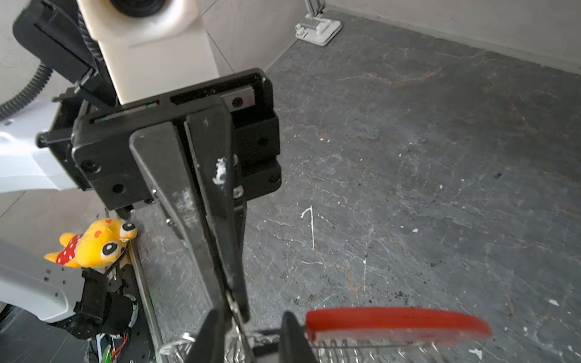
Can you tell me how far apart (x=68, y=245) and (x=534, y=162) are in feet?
2.788

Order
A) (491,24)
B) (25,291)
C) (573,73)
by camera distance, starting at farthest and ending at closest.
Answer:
(491,24) → (573,73) → (25,291)

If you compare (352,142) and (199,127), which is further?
(352,142)

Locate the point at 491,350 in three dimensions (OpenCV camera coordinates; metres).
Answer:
(0.206, 0.162, 0.349)

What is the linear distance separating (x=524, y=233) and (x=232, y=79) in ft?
1.297

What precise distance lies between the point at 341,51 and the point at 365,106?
16.6 cm

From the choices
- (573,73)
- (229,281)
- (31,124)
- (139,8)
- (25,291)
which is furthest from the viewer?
(573,73)

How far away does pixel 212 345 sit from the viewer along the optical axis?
0.259ft

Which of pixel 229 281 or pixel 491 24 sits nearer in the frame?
pixel 229 281

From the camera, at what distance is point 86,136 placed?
0.117m

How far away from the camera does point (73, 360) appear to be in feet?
1.782

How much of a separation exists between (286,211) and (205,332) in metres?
0.436

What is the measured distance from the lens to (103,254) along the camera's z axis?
1.870 feet

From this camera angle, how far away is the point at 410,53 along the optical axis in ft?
1.853

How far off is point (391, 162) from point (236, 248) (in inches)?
16.50

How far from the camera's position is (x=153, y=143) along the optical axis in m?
0.115

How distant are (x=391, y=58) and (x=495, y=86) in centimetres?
17.6

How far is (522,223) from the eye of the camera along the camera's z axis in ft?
1.268

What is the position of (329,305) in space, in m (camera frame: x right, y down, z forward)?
(0.050, 0.158, 0.428)

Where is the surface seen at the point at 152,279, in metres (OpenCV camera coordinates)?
(-0.276, 0.181, 0.566)

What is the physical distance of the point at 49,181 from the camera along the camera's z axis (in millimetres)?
200

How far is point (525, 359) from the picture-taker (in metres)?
0.337

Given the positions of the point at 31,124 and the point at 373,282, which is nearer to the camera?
the point at 31,124
